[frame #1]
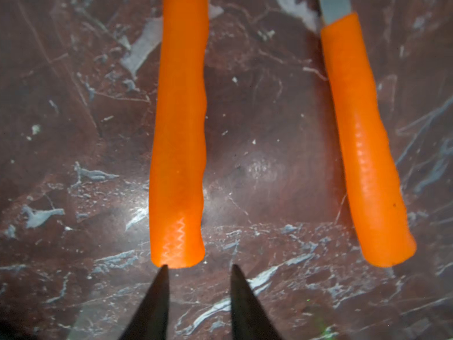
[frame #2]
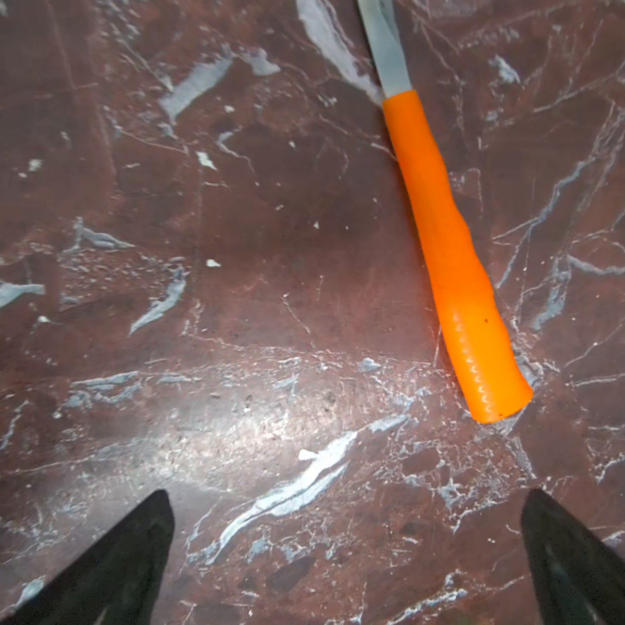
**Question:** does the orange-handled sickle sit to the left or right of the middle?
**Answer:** right

